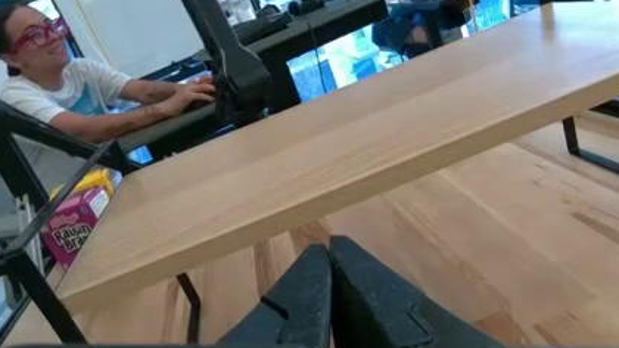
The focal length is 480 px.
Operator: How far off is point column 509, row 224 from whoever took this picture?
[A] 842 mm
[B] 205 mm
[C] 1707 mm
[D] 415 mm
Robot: [D] 415 mm
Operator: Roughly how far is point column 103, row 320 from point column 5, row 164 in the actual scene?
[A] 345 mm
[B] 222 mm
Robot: [A] 345 mm
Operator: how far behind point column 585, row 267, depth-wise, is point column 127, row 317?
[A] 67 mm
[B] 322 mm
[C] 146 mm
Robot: [C] 146 mm
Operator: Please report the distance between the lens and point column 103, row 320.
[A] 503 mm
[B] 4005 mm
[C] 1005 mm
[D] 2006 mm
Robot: [A] 503 mm
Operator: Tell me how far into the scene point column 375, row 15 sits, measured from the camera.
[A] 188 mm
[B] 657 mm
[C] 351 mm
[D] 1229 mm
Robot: [D] 1229 mm
